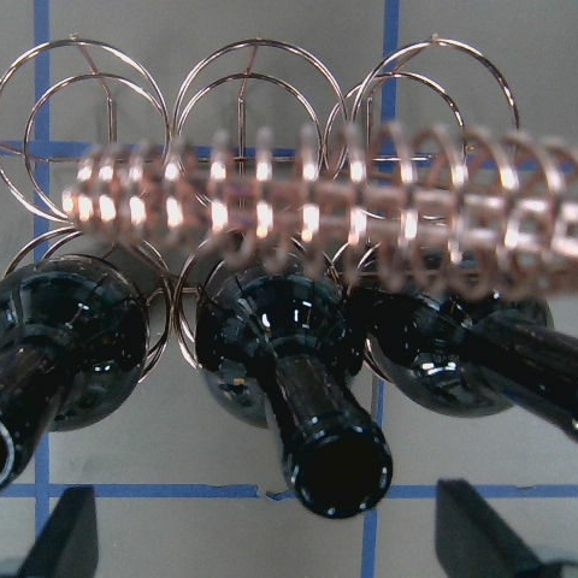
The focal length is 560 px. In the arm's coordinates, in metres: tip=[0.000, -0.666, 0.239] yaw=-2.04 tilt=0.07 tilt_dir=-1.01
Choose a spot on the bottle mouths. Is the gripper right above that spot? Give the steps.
Bottle mouths: pixel (338, 464)
Spot straight below the gripper: (243, 422)
Offset right in the image ≈ 0.017 m
Offset up in the image ≈ 0.014 m (measured in the arm's xy plane; from this camera angle, the point appears below the landing spot)
Image right, in the arm's axes = (cos(yaw), sin(yaw)) = (cos(-2.04), sin(-2.04)) = (-0.452, -0.892)
Image up, in the arm's axes = (-sin(yaw), cos(yaw)) = (0.892, -0.452)
Move = offset right · image right + offset up · image up = 0.017 · (-0.452, -0.892) + 0.014 · (0.892, -0.452) = (0.005, -0.021) m
Goal = tip + move = (0.000, -0.666) + (0.005, -0.021) = (0.005, -0.687) m
Distance to move = √(0.005² + (-0.021)²) = 0.022 m
Lined up (within 0.02 m)? 0.022 ≥ 0.02, so no
